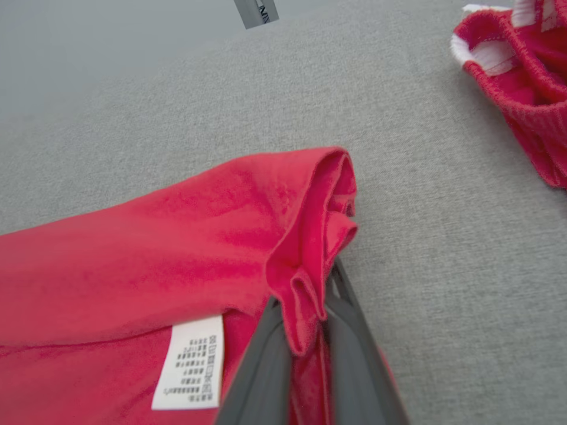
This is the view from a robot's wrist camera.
What is the direct line distance between the surface at (463, 153) and the surface at (368, 127)? (Unit: millimetres) Use a full sentence. The 3D distance between the surface at (463, 153) and the surface at (368, 127) comes to 54 millimetres.
Is the surface at (538, 112) farther from the camera than the surface at (463, 153)? no
how far is it the surface at (538, 112) to the surface at (87, 33)
(Unit: millimetres) Use a full sentence. The surface at (538, 112) and the surface at (87, 33) are 743 millimetres apart.
Relative to the camera, is the surface at (87, 33) farther off than the surface at (368, 127)? yes
What's the distance from my viewpoint to the surface at (16, 188)? (Unit: millimetres) Use a full sentence. The surface at (16, 188) is at a depth of 258 millimetres.
The surface at (401, 291) or the surface at (546, 29): which one is farther away from the camera? Use a full sentence. Between the surface at (401, 291) and the surface at (546, 29), the greater distance from the camera belongs to the surface at (546, 29).
